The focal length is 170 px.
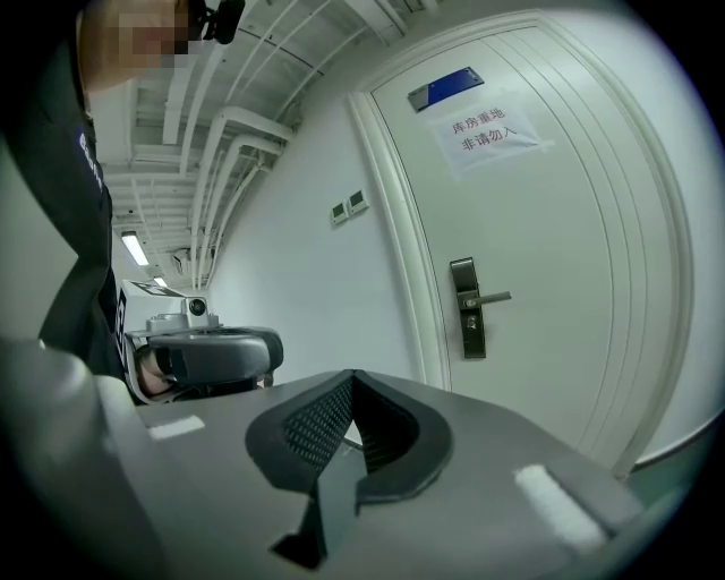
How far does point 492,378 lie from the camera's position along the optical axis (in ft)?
1.53

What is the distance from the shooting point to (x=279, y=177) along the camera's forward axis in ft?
3.48

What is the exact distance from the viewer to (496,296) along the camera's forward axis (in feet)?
1.30

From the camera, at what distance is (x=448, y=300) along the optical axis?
541 millimetres

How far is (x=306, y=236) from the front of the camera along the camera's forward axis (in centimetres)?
93.6

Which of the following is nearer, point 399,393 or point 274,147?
point 399,393

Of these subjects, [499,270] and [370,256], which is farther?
[370,256]

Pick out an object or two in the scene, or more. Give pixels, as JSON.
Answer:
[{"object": "paper notice", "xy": [491, 134]}, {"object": "lock plate", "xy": [466, 307]}]

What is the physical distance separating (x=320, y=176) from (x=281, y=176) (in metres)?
0.47

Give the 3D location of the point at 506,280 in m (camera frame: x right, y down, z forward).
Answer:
(0.433, -0.021, 0.421)

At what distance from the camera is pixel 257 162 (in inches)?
39.86

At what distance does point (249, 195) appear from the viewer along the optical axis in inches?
55.49

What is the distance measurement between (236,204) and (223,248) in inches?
43.24

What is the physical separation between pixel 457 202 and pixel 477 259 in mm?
195

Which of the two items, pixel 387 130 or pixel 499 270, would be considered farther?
pixel 387 130

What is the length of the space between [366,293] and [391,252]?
21.2 centimetres

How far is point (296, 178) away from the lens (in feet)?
3.08

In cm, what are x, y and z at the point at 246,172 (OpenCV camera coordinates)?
(-101.5, -101.1, 117.2)
